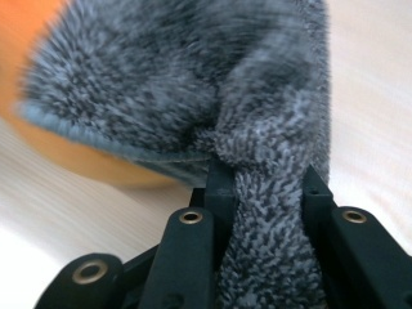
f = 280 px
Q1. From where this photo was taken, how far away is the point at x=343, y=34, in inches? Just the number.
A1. 11.1

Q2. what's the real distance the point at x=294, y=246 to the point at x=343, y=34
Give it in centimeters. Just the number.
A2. 28.8

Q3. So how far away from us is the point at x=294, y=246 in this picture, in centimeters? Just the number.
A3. 7.0

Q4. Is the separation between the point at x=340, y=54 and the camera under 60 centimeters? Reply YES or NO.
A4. YES.

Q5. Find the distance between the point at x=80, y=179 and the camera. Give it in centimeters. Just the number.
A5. 19.3

